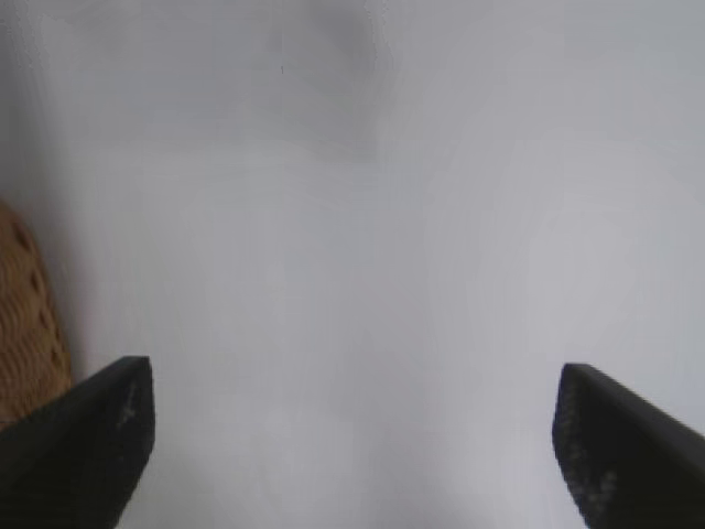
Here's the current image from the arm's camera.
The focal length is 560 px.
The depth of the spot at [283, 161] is 24.9 centimeters.
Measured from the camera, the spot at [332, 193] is 25.2 centimeters away.
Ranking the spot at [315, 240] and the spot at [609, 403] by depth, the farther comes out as the spot at [315, 240].
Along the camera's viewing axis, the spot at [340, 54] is 23.6 centimeters out.
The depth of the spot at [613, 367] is 26.9 centimeters.
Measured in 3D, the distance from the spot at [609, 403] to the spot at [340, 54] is 18.1 centimeters.
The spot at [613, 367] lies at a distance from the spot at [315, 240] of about 15.3 centimeters.
